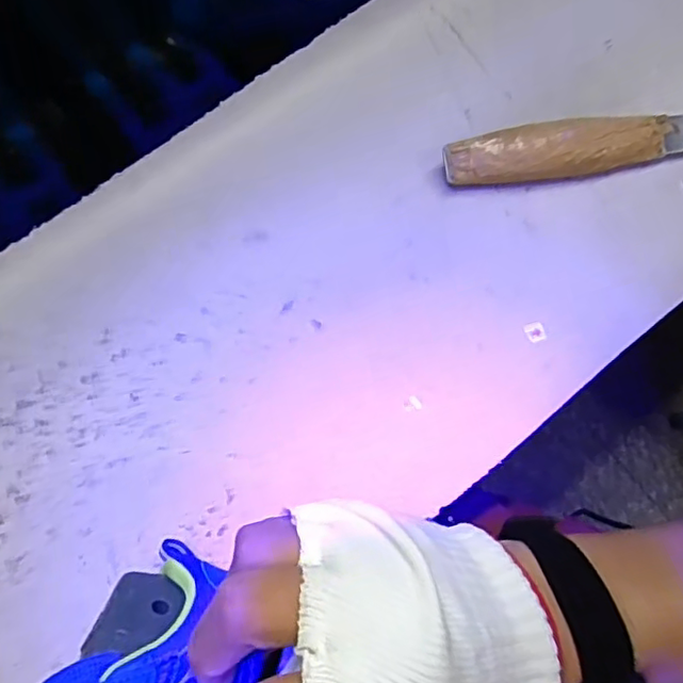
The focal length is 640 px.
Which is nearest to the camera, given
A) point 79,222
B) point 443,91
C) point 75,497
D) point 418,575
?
point 418,575

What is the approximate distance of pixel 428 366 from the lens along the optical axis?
0.351m

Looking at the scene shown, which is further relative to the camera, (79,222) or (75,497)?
(79,222)

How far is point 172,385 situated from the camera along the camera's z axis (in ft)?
1.108

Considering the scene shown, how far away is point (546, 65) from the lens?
0.400 metres

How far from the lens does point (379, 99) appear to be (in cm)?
38.5

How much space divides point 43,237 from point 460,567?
27.9cm

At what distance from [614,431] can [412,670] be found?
0.985 m

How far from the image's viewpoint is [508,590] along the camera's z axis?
0.816 feet

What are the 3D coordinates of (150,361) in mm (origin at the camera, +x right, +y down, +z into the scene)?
(-103, 11, 340)

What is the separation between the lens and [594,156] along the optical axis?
36.3cm

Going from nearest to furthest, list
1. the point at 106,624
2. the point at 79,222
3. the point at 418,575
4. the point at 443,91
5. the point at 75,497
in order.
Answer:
the point at 418,575
the point at 106,624
the point at 75,497
the point at 79,222
the point at 443,91

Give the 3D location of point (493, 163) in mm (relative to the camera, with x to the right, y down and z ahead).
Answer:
(85, -99, 357)

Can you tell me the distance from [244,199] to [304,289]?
0.064 metres

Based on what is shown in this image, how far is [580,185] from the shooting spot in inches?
14.85

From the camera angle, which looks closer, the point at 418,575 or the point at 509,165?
the point at 418,575

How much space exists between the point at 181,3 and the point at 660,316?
14.90 inches

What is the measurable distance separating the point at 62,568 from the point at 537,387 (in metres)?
0.259

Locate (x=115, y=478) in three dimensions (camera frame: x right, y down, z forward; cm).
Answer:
(-11.6, 7.0, 32.5)

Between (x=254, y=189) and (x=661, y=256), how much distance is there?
0.237m

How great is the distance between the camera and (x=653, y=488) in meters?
1.067

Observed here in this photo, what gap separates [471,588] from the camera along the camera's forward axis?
240mm

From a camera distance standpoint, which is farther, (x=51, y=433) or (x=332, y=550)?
(x=51, y=433)
